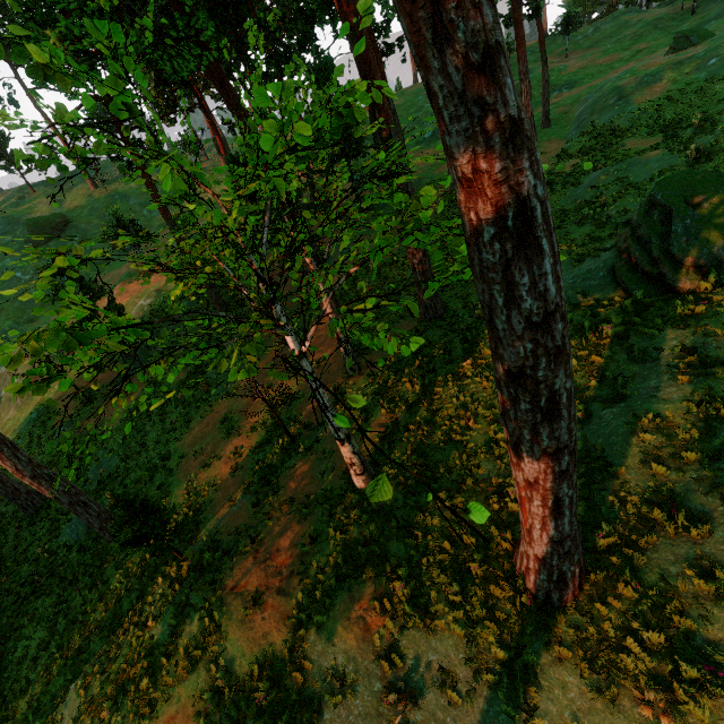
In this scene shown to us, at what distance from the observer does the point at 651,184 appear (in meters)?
16.3

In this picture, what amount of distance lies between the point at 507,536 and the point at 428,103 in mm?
57512

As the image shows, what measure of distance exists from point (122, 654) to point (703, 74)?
148ft

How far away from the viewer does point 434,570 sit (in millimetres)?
8391

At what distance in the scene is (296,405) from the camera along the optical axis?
17.2 m

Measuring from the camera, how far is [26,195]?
6250 centimetres

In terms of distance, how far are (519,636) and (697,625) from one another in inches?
108

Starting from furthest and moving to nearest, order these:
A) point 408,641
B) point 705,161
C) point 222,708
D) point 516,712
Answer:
point 705,161
point 222,708
point 408,641
point 516,712

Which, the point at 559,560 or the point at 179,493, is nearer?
the point at 559,560

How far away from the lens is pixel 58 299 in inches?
1021

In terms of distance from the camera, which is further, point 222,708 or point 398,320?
point 398,320

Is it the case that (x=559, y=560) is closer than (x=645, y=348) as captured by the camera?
Yes

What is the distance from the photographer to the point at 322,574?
9.68 meters

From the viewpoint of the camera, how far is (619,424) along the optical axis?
8336 millimetres

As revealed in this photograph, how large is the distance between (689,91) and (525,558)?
115 ft

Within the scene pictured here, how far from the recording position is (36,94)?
16.8 feet

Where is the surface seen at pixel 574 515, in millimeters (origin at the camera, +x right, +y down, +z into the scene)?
(3300, 2385, 5633)

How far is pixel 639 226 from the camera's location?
1124cm

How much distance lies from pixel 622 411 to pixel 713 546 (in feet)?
10.4

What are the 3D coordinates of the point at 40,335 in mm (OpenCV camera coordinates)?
(-4140, -342, 4656)

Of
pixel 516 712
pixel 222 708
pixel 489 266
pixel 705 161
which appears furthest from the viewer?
pixel 705 161

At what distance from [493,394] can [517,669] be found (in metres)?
6.92

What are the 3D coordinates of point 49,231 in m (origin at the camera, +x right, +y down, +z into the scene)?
(-45.69, -19.08, 52.88)
